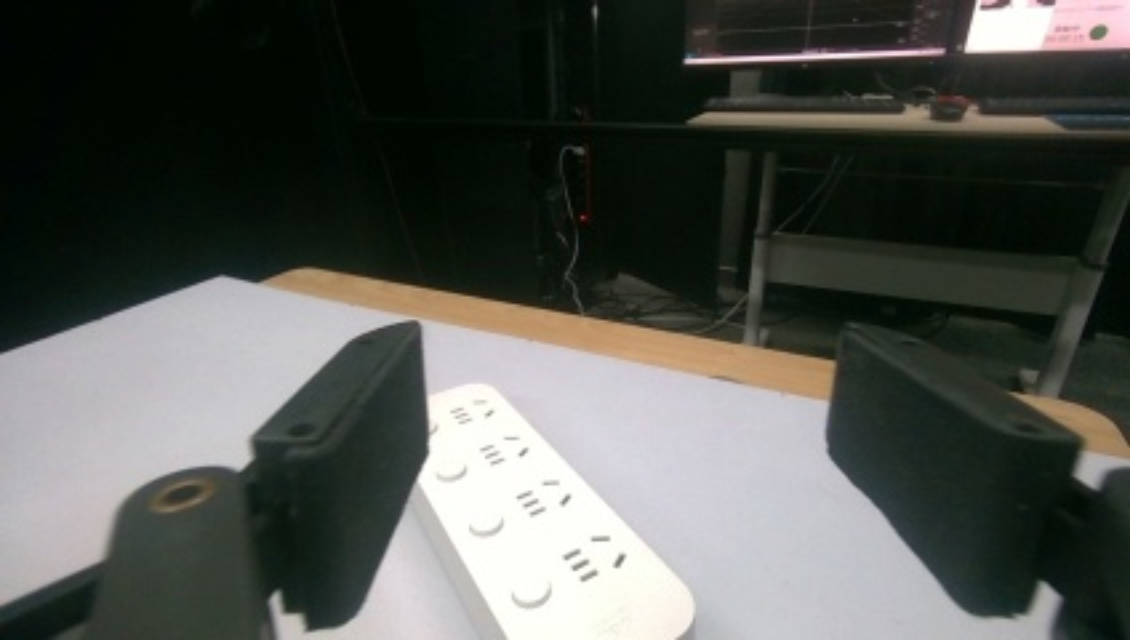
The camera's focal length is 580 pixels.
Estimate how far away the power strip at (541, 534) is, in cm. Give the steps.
Actual size: about 7.3 cm
Endpoints: (466, 607), (589, 488)
Apparent size = sqrt((589 - 466)^2 + (607 - 488)^2) = 171 px
Depth = focal length * actual size / apparent size = 580 * 7.3 / 171 = 24.8 cm
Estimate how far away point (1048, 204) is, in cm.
164.0
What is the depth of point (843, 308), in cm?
207.2
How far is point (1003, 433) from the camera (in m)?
0.07
